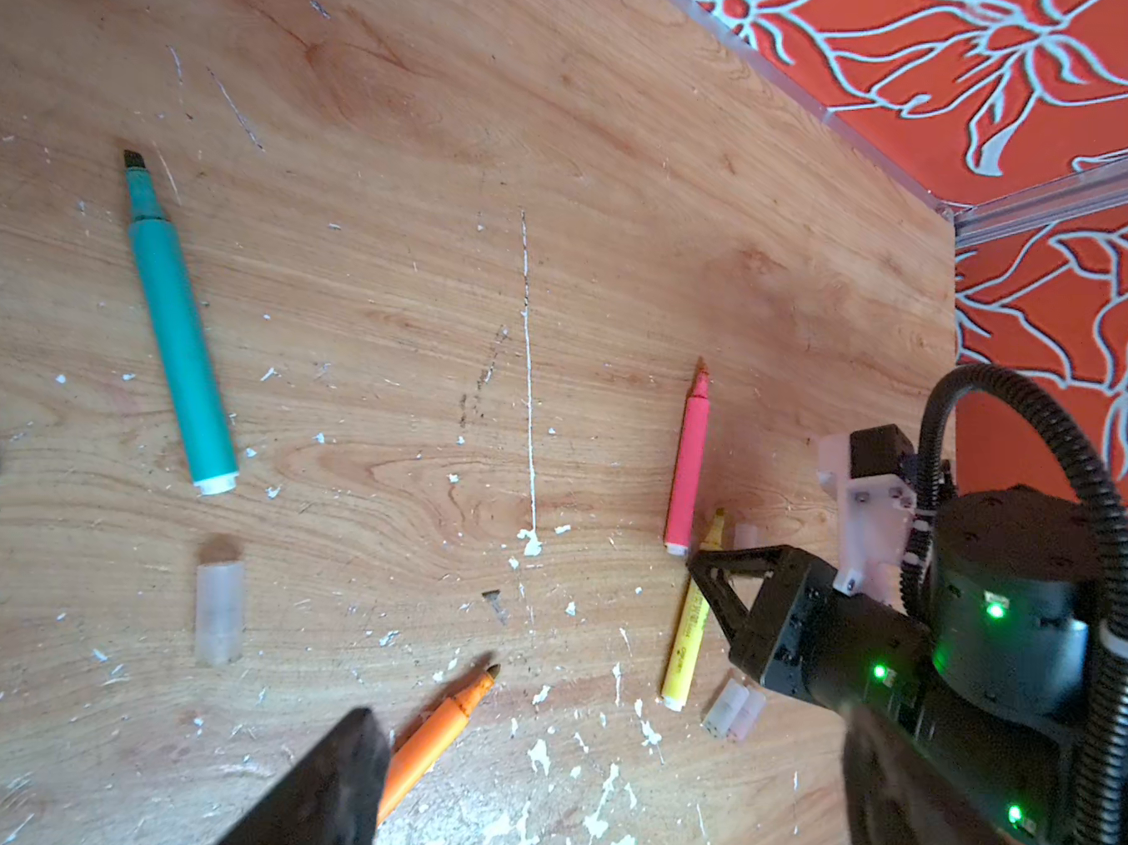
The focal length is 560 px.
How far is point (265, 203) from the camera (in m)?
0.244
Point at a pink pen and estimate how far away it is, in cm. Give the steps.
Location: (694, 428)
Opposite edges: (675, 554), (704, 362)
Size in the image = √((704 - 675)² + (554 - 362)²) = 194 px
True size ≈ 12.4 cm
Depth = focal length × true size / size in the image = 560 × 12.4 / 194 = 35.8 cm
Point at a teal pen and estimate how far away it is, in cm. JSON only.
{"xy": [160, 262], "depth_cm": 21.1}
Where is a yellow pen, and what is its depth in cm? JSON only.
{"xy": [694, 616], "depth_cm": 36.8}
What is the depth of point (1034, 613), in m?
0.184
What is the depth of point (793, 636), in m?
0.281
